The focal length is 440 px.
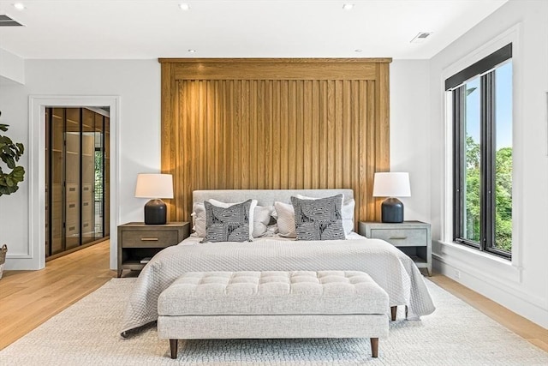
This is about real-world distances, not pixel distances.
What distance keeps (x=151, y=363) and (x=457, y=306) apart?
2584 mm

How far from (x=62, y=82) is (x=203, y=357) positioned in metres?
4.23

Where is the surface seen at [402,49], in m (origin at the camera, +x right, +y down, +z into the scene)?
(1.50, -1.55, 5.14)

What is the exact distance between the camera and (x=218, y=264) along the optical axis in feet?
10.9

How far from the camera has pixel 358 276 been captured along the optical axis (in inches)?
117

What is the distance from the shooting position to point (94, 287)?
4.65m

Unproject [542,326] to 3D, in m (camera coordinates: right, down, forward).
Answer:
(1.99, 1.06, 3.28)

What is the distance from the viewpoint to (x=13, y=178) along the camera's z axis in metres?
5.05

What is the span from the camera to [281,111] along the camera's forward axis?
5.49 metres

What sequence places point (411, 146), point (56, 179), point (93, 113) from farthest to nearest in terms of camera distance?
point (93, 113) > point (56, 179) > point (411, 146)

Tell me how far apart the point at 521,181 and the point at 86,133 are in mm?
6796

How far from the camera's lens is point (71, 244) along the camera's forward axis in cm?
723

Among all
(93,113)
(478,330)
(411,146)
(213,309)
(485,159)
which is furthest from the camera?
(93,113)

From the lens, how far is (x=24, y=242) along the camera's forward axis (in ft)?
18.1

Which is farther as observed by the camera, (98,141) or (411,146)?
(98,141)

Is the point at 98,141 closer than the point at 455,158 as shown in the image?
No

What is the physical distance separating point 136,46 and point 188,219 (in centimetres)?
211

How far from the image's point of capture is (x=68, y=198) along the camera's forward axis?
7180 mm

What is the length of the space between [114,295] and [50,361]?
1.60 meters

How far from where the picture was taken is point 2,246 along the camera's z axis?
5.44 meters

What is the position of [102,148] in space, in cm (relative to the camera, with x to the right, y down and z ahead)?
(-328, -66, 845)

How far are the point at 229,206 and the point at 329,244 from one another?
1.48 meters
